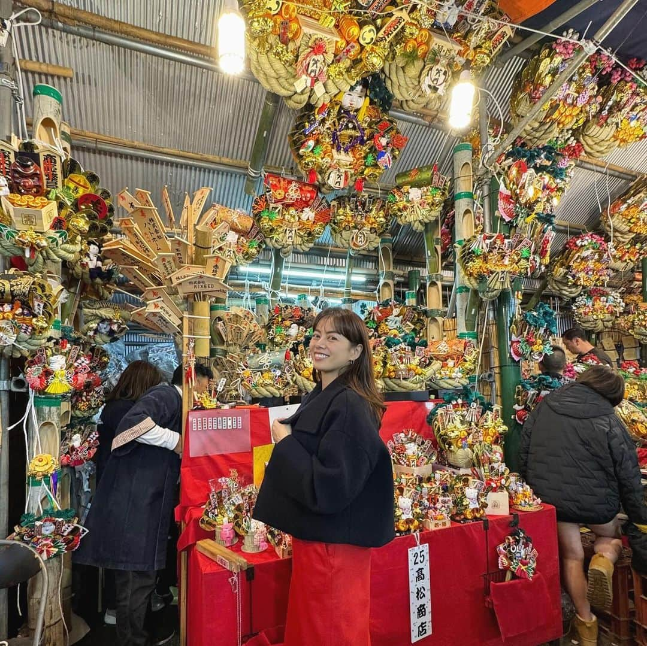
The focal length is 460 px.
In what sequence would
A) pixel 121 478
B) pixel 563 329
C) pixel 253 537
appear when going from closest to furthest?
1. pixel 253 537
2. pixel 121 478
3. pixel 563 329

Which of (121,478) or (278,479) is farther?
(121,478)

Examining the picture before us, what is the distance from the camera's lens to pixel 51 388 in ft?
8.18

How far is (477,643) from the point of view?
2.47 m

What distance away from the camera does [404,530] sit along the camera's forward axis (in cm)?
239

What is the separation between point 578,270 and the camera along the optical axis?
5.21m

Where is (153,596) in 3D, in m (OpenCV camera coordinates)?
(-1.21, 1.95, 3.31)

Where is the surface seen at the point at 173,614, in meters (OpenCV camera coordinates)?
(-1.04, 2.03, 3.24)

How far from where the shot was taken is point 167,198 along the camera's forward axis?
273cm

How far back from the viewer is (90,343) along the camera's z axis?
3.30 m

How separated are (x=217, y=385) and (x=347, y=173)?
6.38 ft

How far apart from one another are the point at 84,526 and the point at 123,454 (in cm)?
53

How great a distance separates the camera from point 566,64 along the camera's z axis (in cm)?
382

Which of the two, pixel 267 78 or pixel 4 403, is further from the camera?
pixel 267 78

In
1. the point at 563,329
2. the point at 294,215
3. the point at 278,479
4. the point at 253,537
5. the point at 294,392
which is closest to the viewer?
the point at 278,479

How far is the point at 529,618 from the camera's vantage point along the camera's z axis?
8.43 feet

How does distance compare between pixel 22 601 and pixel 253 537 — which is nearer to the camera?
pixel 253 537

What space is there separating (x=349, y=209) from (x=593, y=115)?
254cm

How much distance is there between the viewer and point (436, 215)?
4.06 m

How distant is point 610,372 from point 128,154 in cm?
398

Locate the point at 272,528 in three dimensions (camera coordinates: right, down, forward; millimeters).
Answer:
(-250, 1004, 2266)

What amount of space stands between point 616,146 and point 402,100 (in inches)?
97.2

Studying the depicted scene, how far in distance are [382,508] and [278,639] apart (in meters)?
0.99
